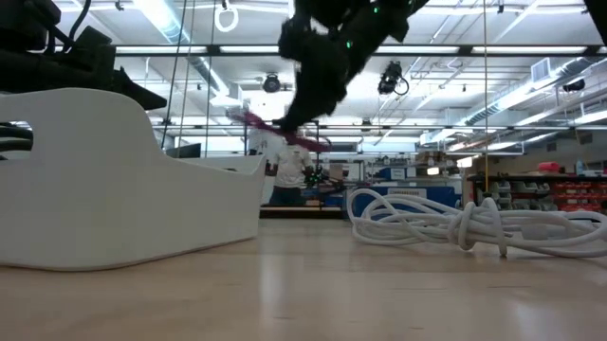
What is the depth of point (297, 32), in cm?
37.6
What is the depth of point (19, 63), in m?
0.386
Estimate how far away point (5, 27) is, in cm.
38.3
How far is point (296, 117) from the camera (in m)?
0.401
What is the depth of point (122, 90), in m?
0.456
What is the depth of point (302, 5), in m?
0.429
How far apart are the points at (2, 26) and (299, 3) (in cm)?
37.3
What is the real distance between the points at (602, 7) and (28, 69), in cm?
73.8
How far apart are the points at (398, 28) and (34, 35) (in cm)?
47.8
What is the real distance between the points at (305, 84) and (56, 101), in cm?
35.4
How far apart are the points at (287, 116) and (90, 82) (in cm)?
24.0
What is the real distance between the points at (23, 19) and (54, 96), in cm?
9.7
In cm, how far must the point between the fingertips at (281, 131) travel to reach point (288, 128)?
1.3
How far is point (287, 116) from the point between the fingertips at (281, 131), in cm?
2.3
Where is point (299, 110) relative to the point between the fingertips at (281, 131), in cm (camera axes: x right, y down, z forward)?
2.4, -2.5, -1.3
